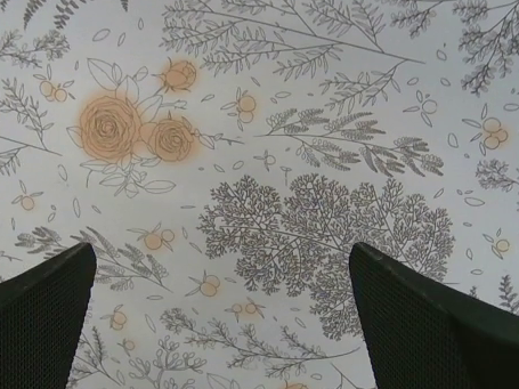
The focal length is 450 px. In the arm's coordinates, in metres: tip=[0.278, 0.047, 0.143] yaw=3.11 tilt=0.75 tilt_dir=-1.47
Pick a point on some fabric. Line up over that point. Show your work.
Fabric: at (222, 102)
Where the gripper would land: (250, 199)
Gap right in the picture ≈ -0.017 m
Gap up in the picture ≈ 0.059 m
Picture right, in the arm's axes = (cos(yaw), sin(yaw)) = (cos(3.11), sin(3.11)) = (-1.000, 0.032)
Picture up, in the arm's axes = (-sin(yaw), cos(yaw)) = (-0.032, -1.000)
Move = gap right × picture right + gap up × picture up = -0.017 × (-1.000, 0.032) + 0.059 × (-0.032, -1.000) = (0.015, -0.060) m
Goal = tip + move = (0.278, 0.047) + (0.015, -0.060) = (0.293, -0.013) m
Length of the move = √(0.015² + (-0.060)²) = 0.062 m
Already lined up (within 0.02 m)? 0.062 ≥ 0.02, so no
